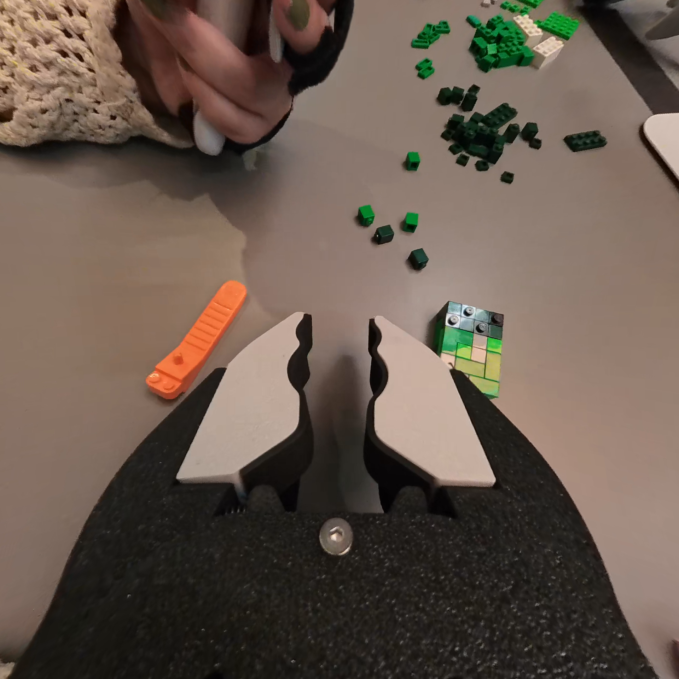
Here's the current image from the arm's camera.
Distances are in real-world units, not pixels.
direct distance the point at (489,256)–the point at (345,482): 172 mm
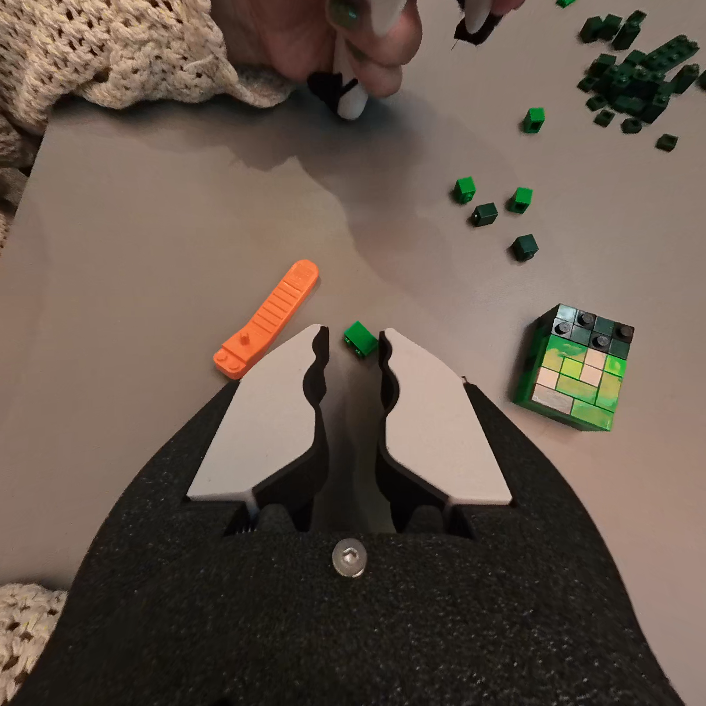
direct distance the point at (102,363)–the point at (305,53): 200 mm
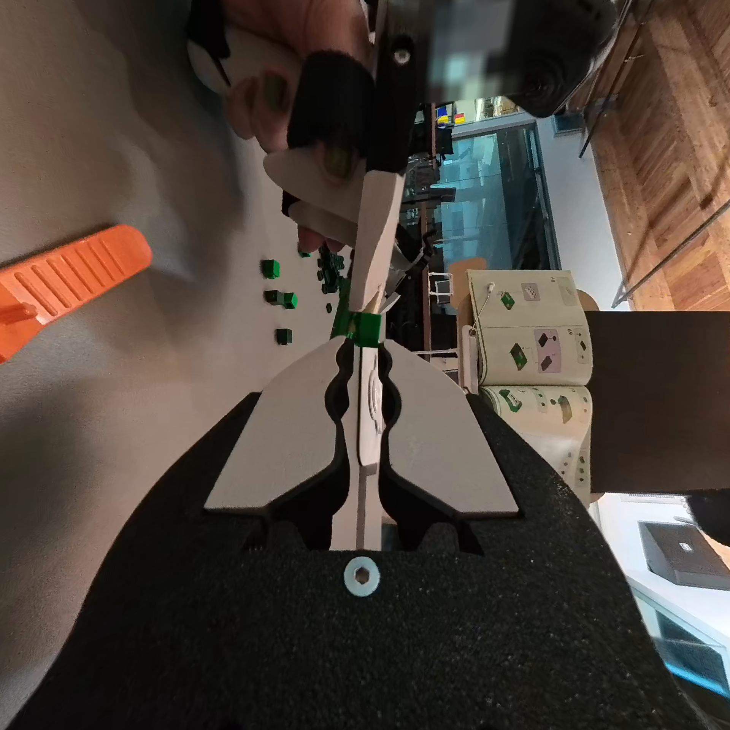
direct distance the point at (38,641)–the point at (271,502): 90 mm
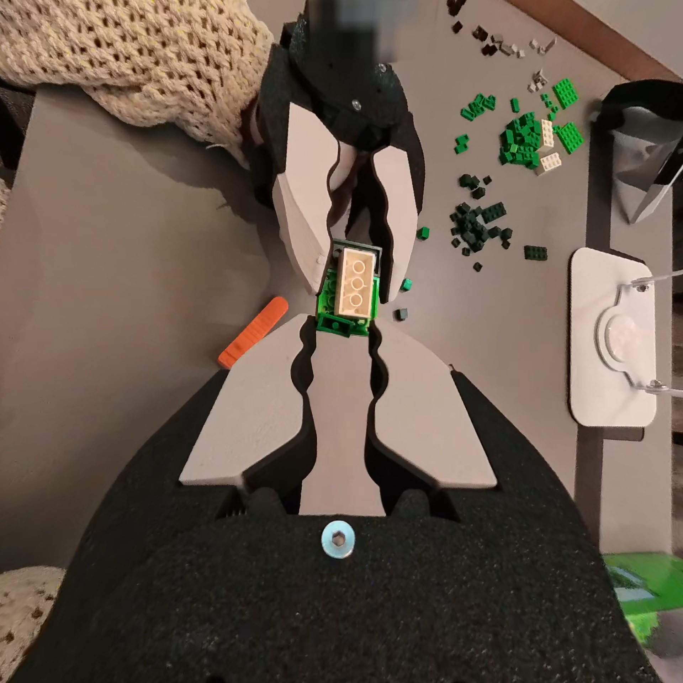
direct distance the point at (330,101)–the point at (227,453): 170 mm
